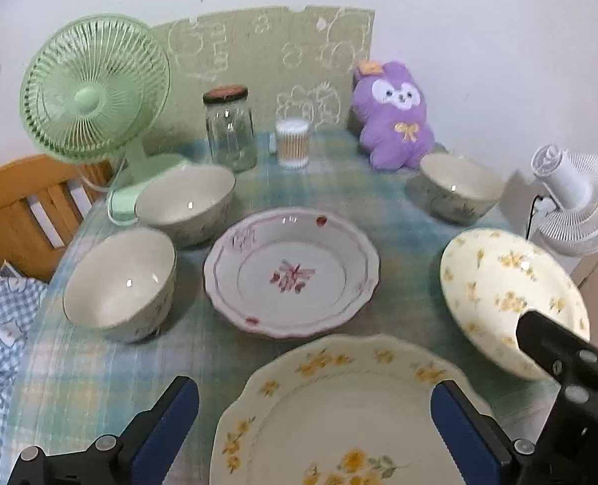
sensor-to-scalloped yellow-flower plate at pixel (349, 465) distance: 18.1 cm
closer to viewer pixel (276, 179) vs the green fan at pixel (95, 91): the green fan at pixel (95, 91)
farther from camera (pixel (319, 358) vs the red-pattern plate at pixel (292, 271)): the red-pattern plate at pixel (292, 271)
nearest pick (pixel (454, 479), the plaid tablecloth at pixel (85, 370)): pixel (454, 479)
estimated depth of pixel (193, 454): 19.4 cm
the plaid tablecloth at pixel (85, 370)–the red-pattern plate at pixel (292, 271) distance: 25.6 cm
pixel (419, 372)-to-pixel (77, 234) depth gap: 20.4 cm
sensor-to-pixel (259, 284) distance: 31.8 cm
